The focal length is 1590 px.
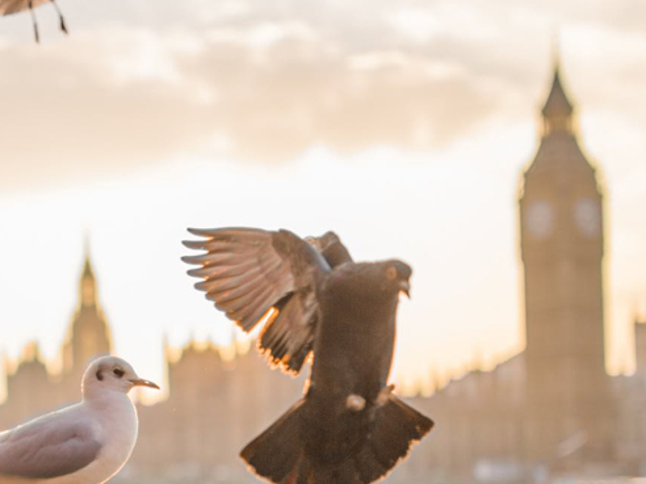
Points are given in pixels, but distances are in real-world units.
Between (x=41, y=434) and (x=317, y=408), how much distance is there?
81 cm

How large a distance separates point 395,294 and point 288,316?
0.95 ft

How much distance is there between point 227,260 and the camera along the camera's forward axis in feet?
10.4

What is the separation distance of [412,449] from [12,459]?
0.99 m

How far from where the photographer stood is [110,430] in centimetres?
348

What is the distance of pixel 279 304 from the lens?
315 cm

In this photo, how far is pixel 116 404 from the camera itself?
3510 millimetres

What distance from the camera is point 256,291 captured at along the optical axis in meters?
3.17

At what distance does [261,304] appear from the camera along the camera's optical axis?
317 cm

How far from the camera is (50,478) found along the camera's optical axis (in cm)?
346

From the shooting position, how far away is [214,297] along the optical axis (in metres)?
3.19

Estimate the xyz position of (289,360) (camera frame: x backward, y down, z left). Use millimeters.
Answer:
(-3117, 231, 66)

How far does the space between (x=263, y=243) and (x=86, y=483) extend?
0.78 meters

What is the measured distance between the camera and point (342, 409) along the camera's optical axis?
2.92m

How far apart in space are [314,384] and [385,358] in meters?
0.14

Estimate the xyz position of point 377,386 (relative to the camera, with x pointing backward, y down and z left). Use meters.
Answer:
(-2.91, 0.26, -0.10)

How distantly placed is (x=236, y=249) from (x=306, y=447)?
45 centimetres

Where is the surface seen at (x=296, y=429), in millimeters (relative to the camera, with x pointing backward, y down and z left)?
(-2932, 345, 50)
